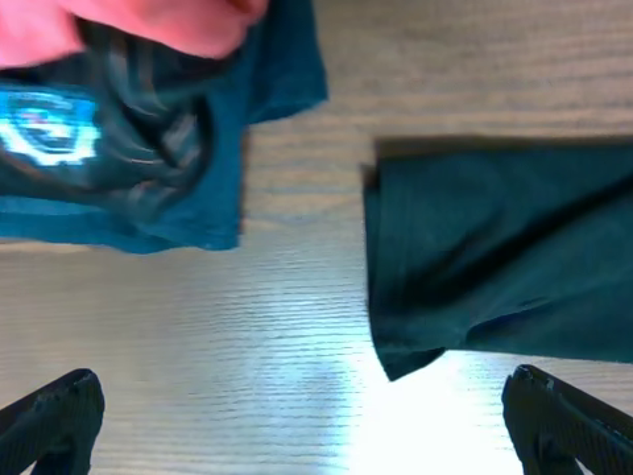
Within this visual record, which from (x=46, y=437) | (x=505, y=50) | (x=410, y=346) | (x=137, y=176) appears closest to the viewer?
(x=46, y=437)

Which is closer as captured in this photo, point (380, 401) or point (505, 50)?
point (505, 50)

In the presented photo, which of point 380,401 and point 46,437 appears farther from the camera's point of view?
point 380,401

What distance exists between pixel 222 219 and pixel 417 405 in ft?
0.593

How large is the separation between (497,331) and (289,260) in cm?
14.2

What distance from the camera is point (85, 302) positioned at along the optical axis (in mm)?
297

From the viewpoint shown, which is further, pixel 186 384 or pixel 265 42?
pixel 186 384

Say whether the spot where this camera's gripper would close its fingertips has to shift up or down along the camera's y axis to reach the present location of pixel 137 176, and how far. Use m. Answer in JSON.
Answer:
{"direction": "up", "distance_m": 0.065}

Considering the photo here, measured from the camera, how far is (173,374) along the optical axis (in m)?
0.301

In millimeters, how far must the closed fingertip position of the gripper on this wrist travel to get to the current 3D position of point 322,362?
204

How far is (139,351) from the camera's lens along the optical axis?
0.985 ft

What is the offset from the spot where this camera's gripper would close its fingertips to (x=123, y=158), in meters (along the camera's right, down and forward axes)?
(-0.089, -0.072, 0.107)

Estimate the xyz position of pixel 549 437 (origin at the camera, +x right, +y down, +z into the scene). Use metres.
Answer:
(0.042, 0.037, 0.079)

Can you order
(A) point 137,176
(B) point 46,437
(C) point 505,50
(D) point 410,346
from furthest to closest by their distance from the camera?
(D) point 410,346
(C) point 505,50
(A) point 137,176
(B) point 46,437

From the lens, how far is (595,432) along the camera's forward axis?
69mm

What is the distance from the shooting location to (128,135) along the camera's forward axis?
195 millimetres

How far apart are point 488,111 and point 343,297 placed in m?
0.145

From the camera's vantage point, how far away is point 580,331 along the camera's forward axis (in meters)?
0.274

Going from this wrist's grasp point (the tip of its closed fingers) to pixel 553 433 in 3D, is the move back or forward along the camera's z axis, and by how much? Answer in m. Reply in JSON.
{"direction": "back", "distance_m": 0.018}

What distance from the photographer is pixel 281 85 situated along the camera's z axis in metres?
0.236

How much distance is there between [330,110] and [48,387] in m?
0.222

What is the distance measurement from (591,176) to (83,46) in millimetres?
281

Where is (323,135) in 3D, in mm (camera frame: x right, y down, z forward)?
(4, -64, 267)

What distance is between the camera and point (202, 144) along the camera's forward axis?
0.739 ft

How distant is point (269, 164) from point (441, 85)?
11.4 centimetres

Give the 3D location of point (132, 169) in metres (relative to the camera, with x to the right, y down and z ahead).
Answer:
(-0.091, -0.034, 0.209)

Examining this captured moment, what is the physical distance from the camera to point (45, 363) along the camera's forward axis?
307 mm
